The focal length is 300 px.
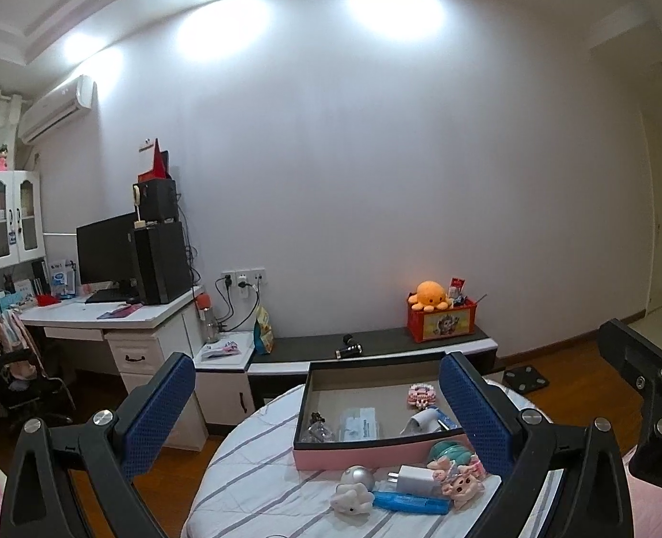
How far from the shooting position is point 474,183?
1.439 metres

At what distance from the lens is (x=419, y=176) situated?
143.0 centimetres

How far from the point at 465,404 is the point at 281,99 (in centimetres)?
159.5

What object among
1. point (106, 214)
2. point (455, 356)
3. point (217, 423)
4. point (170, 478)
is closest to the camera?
point (455, 356)

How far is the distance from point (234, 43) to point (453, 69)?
1.271 m

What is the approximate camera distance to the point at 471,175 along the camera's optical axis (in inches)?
56.32

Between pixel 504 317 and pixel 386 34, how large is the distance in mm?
1826

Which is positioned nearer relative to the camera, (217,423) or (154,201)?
(154,201)

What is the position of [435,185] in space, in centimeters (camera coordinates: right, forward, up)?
(55.3, 143.9, 43.7)

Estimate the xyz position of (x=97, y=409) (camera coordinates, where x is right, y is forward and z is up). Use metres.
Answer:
(-1.546, 1.341, -0.950)

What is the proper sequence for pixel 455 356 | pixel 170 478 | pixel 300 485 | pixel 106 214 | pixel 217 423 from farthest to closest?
1. pixel 106 214
2. pixel 217 423
3. pixel 170 478
4. pixel 300 485
5. pixel 455 356

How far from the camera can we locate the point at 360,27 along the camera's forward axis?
126.1cm

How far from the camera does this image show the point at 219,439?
4.147ft

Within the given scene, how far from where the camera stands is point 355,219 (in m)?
1.467

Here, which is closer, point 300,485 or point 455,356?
point 455,356

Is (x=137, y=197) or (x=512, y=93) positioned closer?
(x=137, y=197)

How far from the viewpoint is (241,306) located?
1526mm

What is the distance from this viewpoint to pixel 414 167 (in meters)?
1.421

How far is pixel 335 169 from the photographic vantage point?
1.419 meters

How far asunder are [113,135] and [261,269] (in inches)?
52.47

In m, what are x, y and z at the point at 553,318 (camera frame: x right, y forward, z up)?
(1.559, 1.602, -0.342)

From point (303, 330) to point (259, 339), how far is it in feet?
0.912

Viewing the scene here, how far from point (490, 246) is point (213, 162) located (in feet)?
5.236
